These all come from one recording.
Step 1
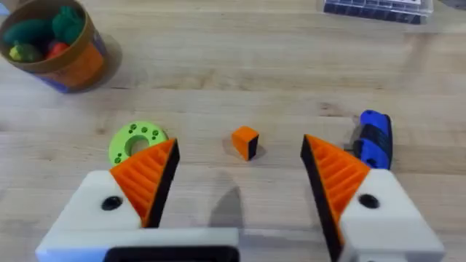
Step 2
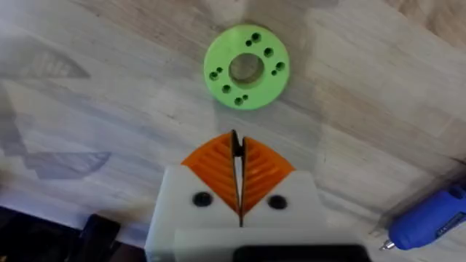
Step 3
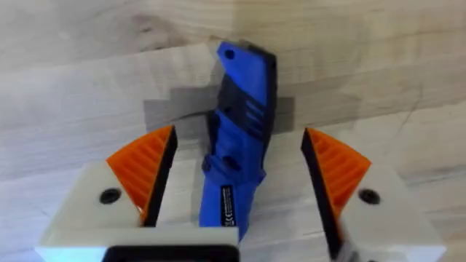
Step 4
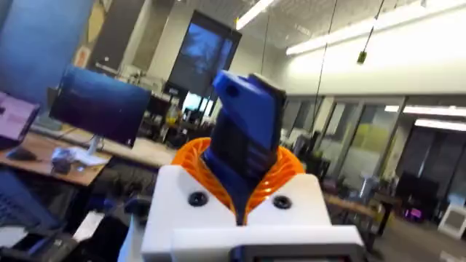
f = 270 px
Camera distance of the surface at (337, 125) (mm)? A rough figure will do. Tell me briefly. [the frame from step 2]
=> Close to 326 millimetres.
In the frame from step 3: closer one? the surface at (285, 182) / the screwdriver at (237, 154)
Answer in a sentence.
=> The screwdriver at (237, 154) is closest.
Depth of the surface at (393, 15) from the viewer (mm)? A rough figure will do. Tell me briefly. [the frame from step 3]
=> Approximately 223 millimetres.
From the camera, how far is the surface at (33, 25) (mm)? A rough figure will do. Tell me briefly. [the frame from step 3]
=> 194 millimetres.
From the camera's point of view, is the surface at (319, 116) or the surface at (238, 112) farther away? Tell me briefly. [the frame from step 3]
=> Probably the surface at (319, 116).
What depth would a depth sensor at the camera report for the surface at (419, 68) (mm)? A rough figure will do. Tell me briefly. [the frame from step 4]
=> 4623 millimetres from the camera.
